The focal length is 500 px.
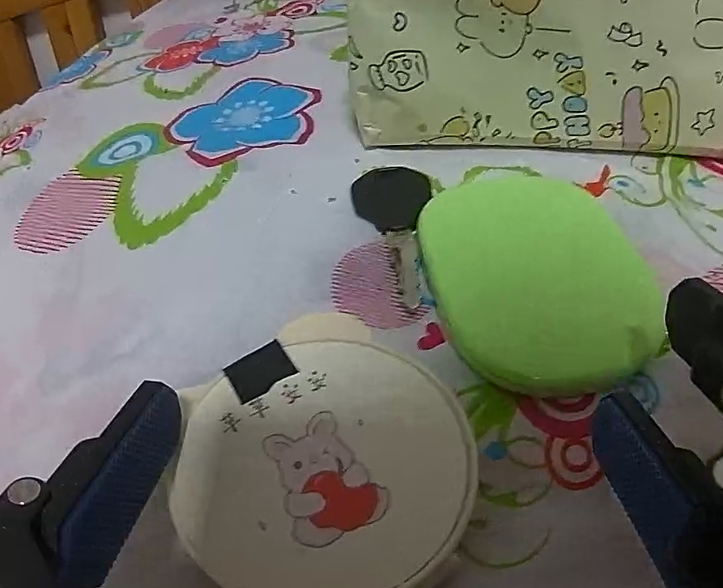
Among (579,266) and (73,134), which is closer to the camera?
(579,266)

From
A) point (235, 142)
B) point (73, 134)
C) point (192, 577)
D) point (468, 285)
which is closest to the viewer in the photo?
point (192, 577)

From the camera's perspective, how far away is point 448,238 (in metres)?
0.16

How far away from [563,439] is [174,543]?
10.2 cm

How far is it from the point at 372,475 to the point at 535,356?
0.06m

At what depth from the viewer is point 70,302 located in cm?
16.3

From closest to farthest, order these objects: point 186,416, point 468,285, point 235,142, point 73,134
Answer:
point 186,416 < point 468,285 < point 235,142 < point 73,134

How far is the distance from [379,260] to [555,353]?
0.07 m

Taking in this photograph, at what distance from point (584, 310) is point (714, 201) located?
11.2 centimetres

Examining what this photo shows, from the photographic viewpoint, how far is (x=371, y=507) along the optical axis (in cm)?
10.3

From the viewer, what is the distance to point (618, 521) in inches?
4.00

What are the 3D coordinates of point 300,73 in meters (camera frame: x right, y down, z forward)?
(-0.039, -0.135, 0.285)

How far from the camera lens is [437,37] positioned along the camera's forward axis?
6.81 inches

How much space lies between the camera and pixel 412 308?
0.15 m

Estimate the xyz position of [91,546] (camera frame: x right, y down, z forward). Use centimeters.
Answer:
(-4.7, 4.5, 6.9)

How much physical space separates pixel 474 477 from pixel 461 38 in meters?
0.16

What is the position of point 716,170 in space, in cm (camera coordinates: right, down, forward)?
(17.8, -5.8, 19.8)

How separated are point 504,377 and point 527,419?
0.042 ft

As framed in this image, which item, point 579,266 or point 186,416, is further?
point 579,266

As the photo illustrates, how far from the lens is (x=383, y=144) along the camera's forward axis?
215mm

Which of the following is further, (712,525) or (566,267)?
(566,267)

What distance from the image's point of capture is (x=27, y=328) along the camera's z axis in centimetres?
15.5

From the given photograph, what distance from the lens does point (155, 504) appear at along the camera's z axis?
0.370ft
